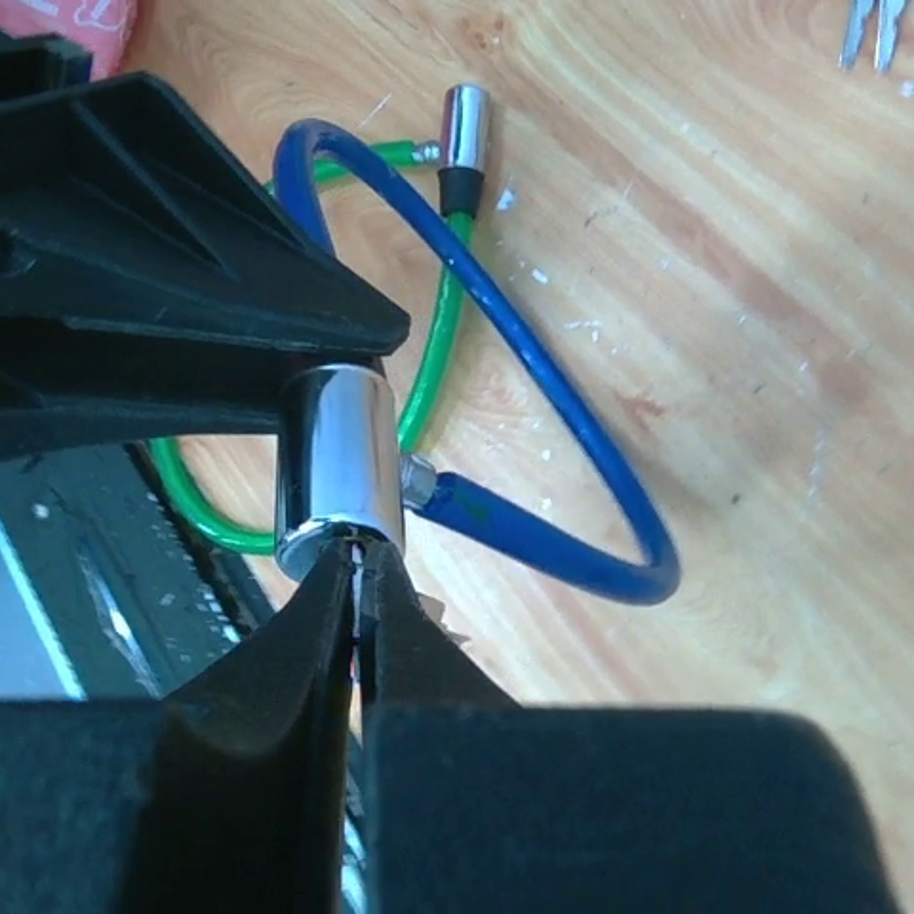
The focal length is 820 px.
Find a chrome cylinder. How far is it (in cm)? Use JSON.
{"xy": [337, 423], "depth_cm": 16.0}
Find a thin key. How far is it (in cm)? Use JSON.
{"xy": [854, 37], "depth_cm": 30.5}
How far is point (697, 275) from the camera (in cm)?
33.0
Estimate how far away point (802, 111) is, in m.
0.313
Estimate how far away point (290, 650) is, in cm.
9.2
